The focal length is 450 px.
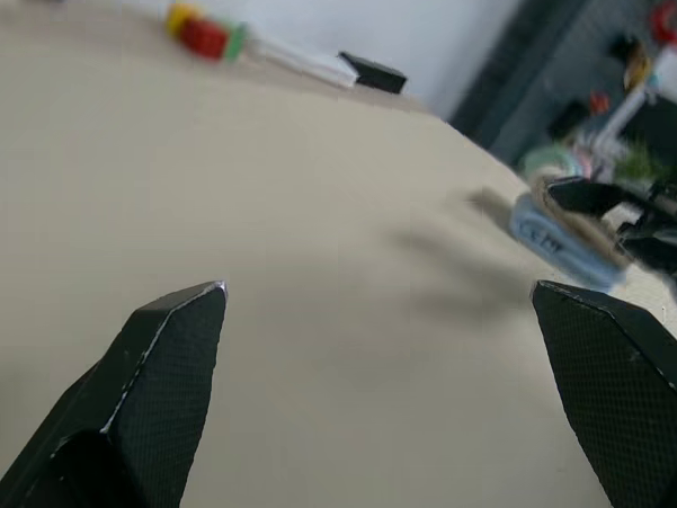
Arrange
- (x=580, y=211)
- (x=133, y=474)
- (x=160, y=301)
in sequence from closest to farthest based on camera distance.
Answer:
(x=133, y=474)
(x=160, y=301)
(x=580, y=211)

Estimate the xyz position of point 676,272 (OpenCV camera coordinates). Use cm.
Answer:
(25.3, 1.4, 33.0)

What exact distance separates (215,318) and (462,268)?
32.9 cm

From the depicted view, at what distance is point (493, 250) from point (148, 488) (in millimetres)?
464

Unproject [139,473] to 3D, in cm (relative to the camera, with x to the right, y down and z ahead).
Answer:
(-2.8, 3.1, 6.1)

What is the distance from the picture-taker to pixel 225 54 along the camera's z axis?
0.608 meters

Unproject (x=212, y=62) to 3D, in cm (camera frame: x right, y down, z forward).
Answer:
(-16.5, -25.2, 58.2)

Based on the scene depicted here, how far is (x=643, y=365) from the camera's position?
0.066 m

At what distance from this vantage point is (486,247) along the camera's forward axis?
0.480 meters

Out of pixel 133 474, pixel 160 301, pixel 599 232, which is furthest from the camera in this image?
pixel 599 232

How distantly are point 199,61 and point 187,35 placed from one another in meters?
0.037

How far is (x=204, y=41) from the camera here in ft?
1.830

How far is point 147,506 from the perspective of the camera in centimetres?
6.3

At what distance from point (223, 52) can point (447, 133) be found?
0.448 metres

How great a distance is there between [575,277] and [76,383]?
0.572 metres

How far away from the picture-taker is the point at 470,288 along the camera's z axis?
37.2cm

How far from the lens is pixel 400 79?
901mm

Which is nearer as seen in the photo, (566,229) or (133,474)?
(133,474)

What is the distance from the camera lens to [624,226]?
34.3 centimetres

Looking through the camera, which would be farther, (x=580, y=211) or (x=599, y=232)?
(x=599, y=232)

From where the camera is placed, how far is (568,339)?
8.6cm

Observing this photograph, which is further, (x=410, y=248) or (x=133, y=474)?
(x=410, y=248)
